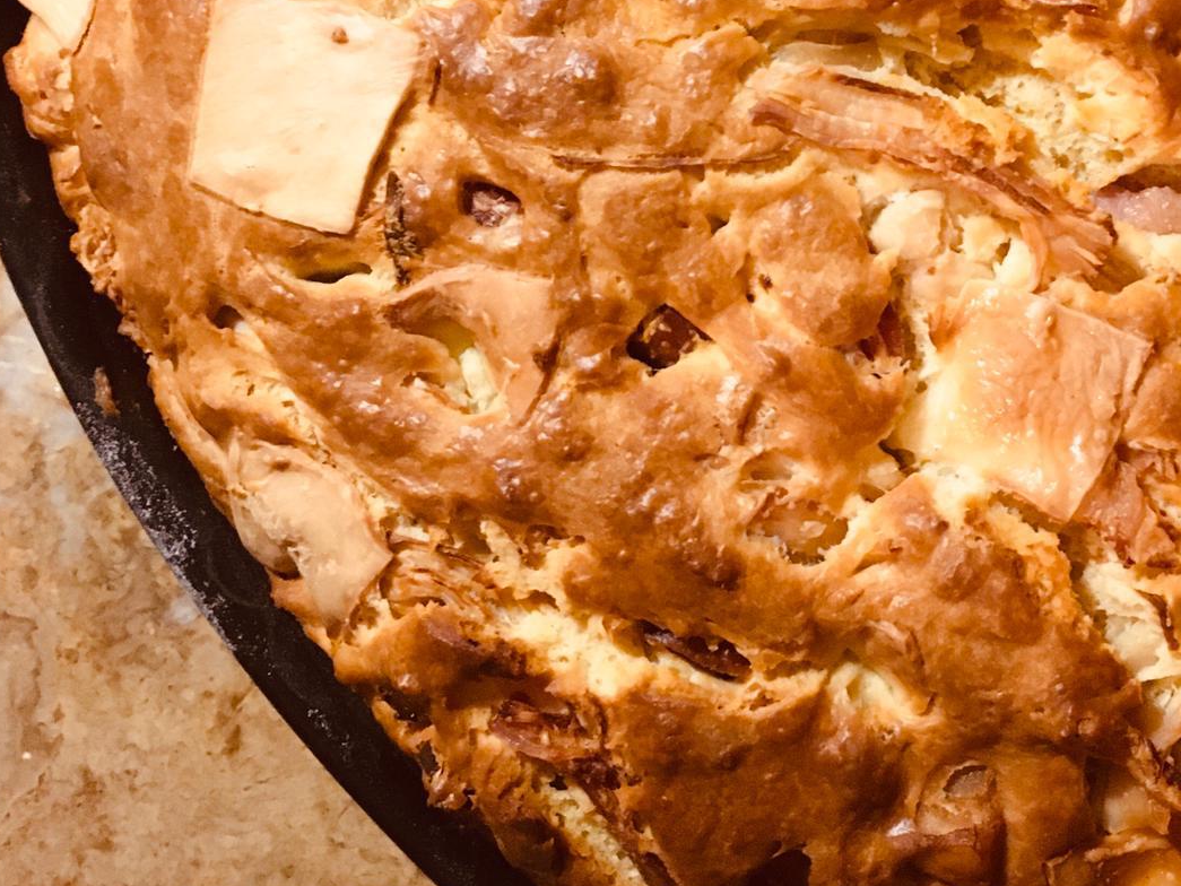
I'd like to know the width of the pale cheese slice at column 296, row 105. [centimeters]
~3.5 centimeters
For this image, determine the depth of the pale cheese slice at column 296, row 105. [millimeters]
~372 millimeters
